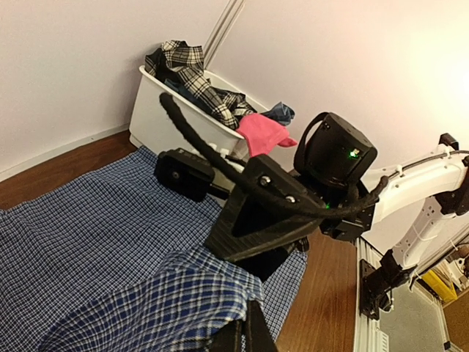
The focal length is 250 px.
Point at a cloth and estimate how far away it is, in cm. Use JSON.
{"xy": [262, 133], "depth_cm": 45.3}
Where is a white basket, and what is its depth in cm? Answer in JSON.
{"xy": [154, 131], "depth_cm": 48.0}
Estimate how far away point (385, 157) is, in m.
0.63
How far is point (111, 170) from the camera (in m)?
0.43
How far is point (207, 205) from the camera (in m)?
0.49
